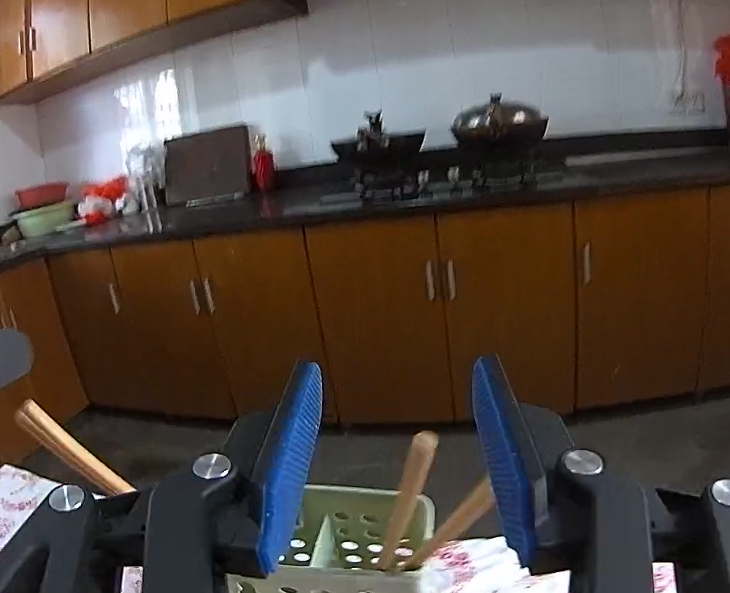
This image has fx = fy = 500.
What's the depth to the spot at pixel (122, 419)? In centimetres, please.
Approx. 186.1 centimetres
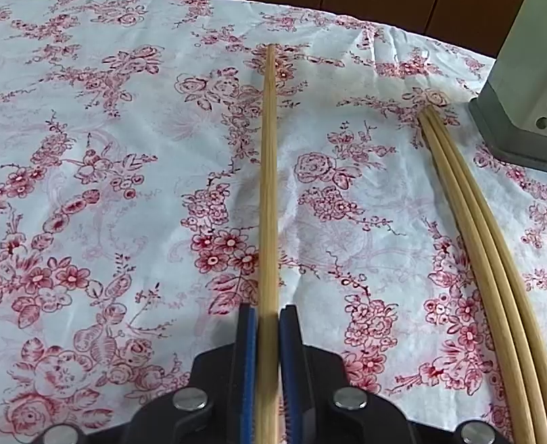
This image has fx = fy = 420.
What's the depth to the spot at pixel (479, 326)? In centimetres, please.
Approx. 14.1 centimetres
